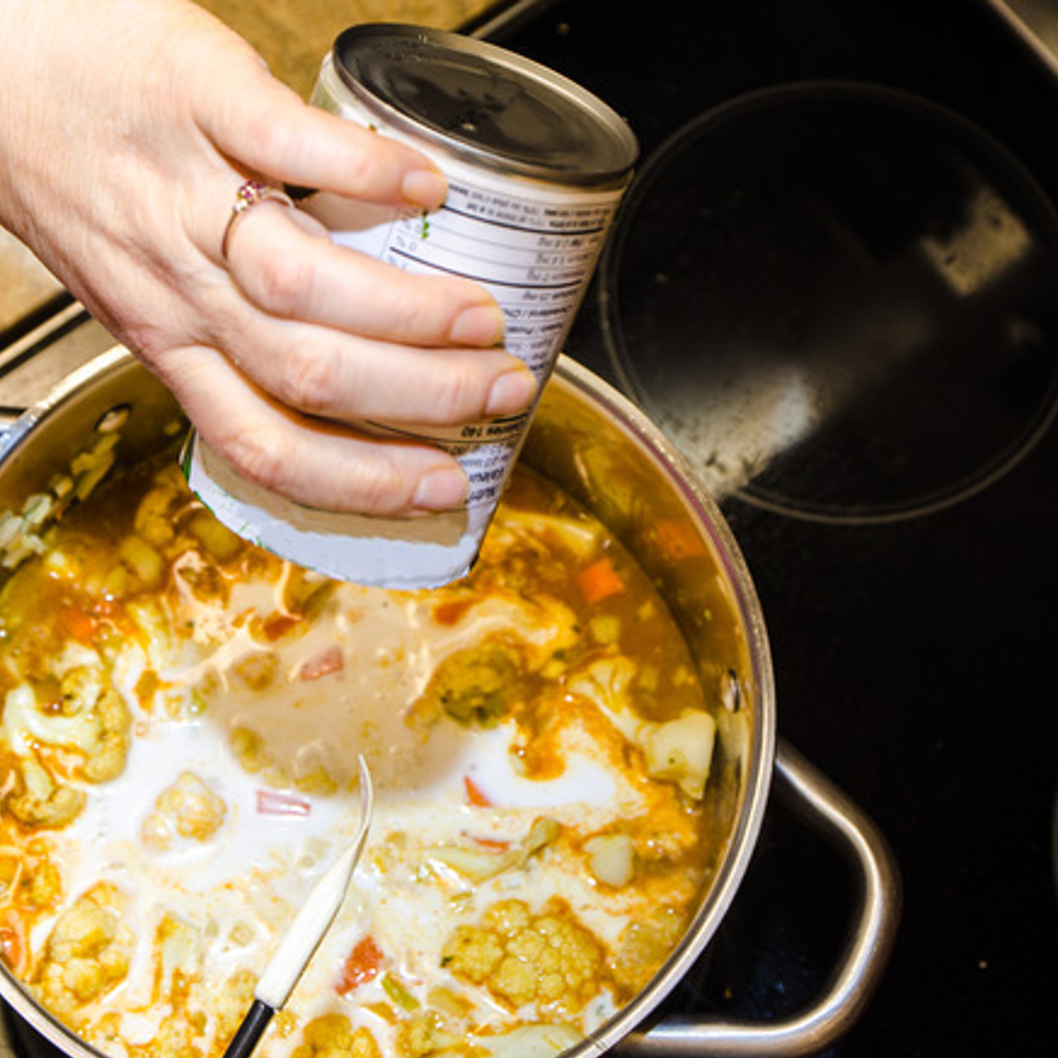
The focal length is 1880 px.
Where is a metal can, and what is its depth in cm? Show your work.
Position in the image: (480, 233)
Edges: (359, 582), (514, 54)
Size in the image = √((514 − 359)² + (582 − 54)²) = 550 px
Actual size ≈ 12.3 cm
Distance from the camera = focal length × actual size ÷ size in the image = 1880 × 12.3 ÷ 550 = 42.0 cm
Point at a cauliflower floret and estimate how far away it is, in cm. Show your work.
Position in the image: (529, 957)
Edges: (449, 943), (604, 972)
Size in the image = √((604 − 449)² + (972 − 943)²) = 158 px
Actual size ≈ 4.6 cm
Distance from the camera = focal length × actual size ÷ size in the image = 1880 × 4.6 ÷ 158 = 54.7 cm
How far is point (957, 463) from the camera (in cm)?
60.7
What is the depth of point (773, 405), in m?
0.61
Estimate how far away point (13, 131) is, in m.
0.45
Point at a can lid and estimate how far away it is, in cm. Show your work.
Position in the image: (487, 102)
Edges: (335, 44), (635, 161)
Size in the image = √((635 − 335)² + (161 − 44)²) = 322 px
Actual size ≈ 7.3 cm
Distance from the camera = focal length × actual size ÷ size in the image = 1880 × 7.3 ÷ 322 = 42.6 cm
